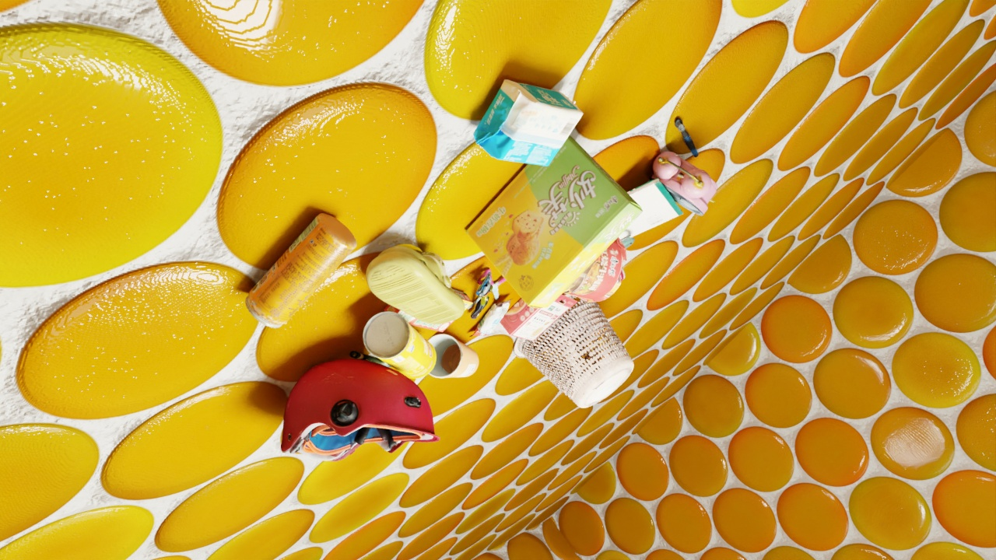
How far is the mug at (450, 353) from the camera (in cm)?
131.4
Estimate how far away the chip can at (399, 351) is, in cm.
111.2
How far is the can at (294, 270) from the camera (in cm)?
85.5
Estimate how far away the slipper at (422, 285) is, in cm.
102.0
